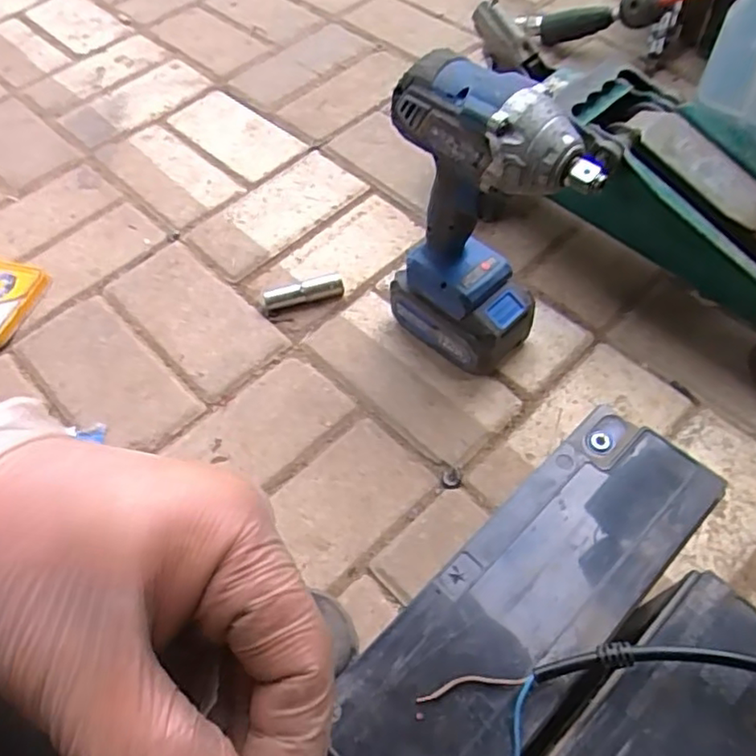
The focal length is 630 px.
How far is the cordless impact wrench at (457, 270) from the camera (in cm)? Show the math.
Edge pixels: (478, 63), (478, 374)
Real span across the view ~ 23.3 cm
Apparent span = 374 - 63 = 311 px
Distance = focal length * real span / apparent span = 630 * 23.3 / 311 = 47.2 cm
